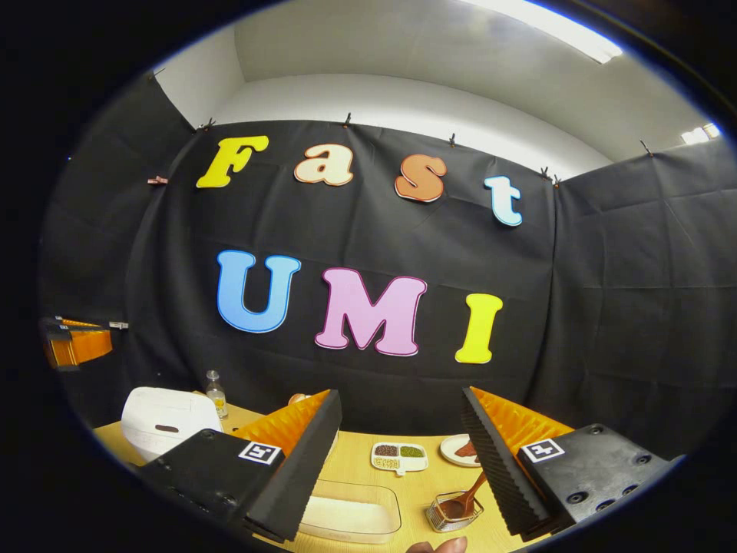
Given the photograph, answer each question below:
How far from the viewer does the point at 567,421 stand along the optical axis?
0.559 meters

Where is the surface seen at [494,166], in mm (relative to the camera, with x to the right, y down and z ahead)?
(619, -647, 1011)

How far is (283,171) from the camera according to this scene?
869 mm

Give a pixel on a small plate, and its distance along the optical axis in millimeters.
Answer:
(461,450), 514 millimeters

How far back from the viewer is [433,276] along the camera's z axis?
869 mm

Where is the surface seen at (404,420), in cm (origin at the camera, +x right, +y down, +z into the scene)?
(11.7, 61.5, 77.2)

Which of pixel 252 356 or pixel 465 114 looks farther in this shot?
pixel 465 114

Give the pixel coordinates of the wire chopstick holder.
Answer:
[448, 512]

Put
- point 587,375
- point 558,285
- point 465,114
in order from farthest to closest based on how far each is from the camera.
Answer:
point 465,114 → point 558,285 → point 587,375

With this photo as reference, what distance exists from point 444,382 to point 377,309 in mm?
401

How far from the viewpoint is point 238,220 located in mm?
814

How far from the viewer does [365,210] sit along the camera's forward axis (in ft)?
2.933

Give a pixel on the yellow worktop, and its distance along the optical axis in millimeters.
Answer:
(360, 461), 484 millimeters

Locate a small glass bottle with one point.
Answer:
(216, 394)

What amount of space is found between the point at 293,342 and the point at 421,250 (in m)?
0.596

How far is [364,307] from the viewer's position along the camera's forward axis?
0.834 meters

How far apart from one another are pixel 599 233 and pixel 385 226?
989 mm

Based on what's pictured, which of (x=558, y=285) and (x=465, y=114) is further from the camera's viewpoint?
(x=465, y=114)

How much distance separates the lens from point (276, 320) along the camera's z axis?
816 mm

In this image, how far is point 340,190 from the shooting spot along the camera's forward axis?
0.907 metres

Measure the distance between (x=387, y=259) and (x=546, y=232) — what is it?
2.731 ft
